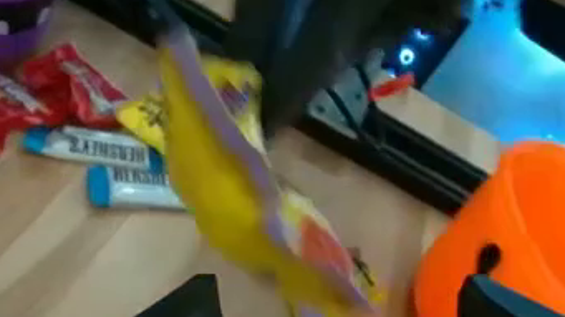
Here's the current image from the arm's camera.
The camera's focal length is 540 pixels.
- the red packet seen at x=60, y=75 distance from lens: 38.8 cm.
- the red packet seen at x=60, y=75 long side: 7.6 cm.
